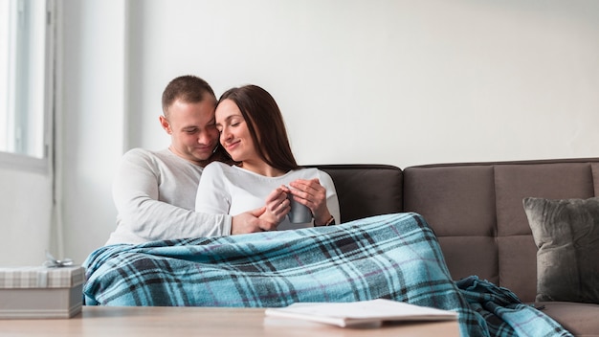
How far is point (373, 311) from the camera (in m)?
1.004
